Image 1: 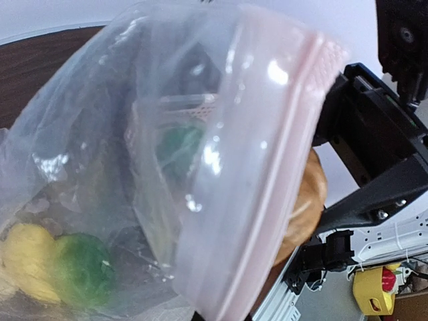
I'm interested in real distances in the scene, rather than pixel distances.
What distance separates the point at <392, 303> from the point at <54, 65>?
116.9 centimetres.

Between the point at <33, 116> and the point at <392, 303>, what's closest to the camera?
The point at <33, 116>.

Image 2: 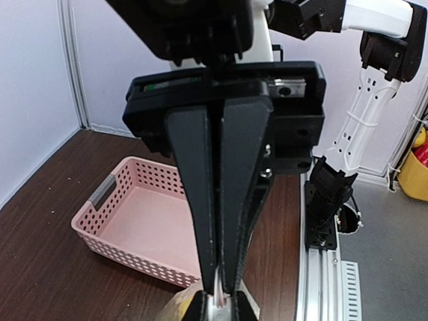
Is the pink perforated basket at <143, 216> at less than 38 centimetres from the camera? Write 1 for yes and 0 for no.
0

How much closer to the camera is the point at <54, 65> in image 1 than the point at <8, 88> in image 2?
16.5 centimetres.

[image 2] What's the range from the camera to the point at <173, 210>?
52.0 centimetres.

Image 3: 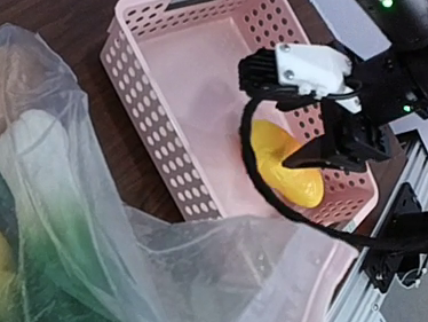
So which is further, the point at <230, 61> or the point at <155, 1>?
The point at <230, 61>.

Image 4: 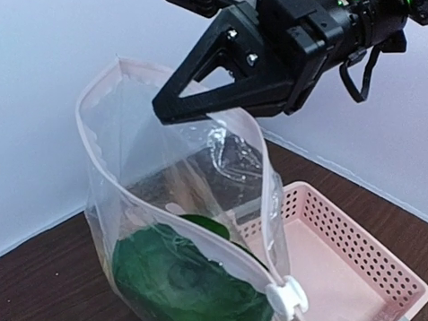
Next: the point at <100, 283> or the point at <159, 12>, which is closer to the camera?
The point at <100, 283>.

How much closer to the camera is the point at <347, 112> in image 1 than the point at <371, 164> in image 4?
49.8 centimetres.

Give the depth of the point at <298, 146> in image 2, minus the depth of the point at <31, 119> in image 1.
-13.8 centimetres.

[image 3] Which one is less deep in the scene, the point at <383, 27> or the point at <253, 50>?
The point at <383, 27>.

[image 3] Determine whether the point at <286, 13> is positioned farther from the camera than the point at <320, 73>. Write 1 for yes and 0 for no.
1

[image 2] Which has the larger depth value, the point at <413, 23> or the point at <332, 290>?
The point at <332, 290>.

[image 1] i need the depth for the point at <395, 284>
54.0 centimetres.

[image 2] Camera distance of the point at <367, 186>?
61.1 centimetres.

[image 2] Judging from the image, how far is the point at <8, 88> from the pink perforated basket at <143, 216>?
48.2 centimetres.

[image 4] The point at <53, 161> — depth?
56.7 centimetres.

